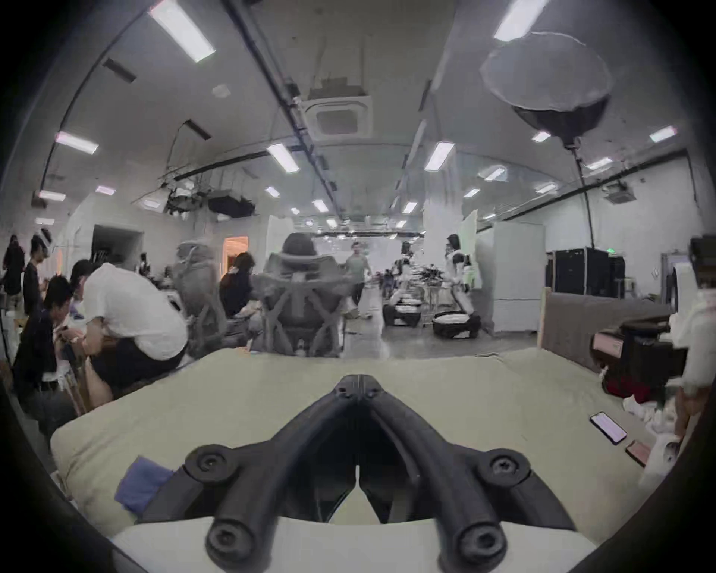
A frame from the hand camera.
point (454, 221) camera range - 17.7ft.
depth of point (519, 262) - 8.5ft.
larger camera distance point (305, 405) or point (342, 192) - Point (342, 192).
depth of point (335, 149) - 17.8ft.
